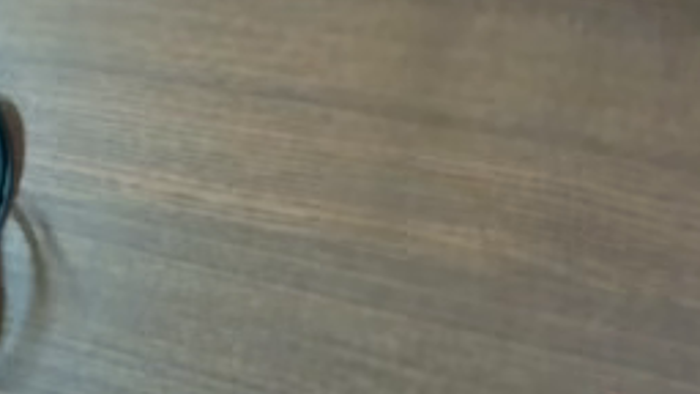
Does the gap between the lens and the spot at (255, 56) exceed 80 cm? no
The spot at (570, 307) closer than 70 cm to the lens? yes
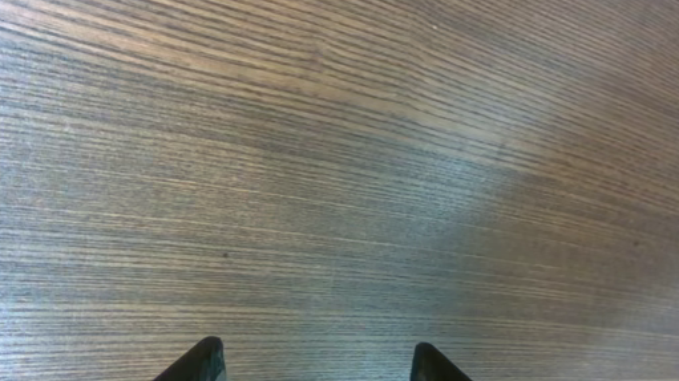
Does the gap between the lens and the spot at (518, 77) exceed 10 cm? yes
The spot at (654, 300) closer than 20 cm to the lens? no
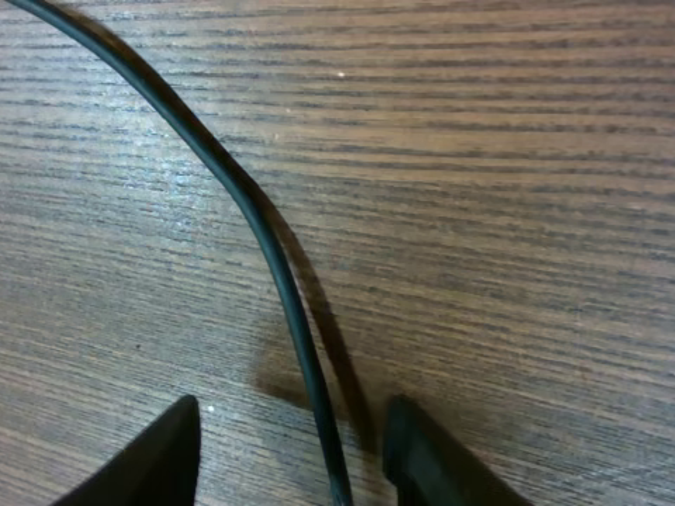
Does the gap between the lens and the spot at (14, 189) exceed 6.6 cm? yes
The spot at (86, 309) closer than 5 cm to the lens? no
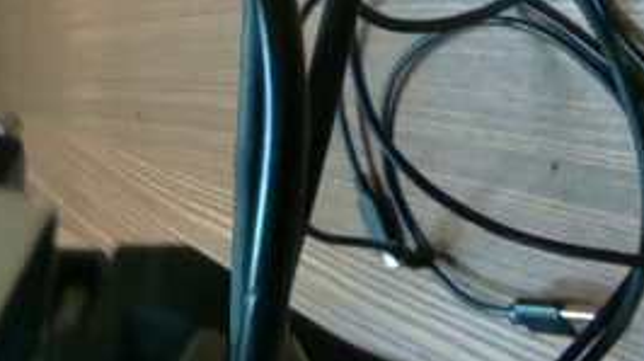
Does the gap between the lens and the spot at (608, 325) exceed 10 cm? yes
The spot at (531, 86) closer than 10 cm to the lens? no
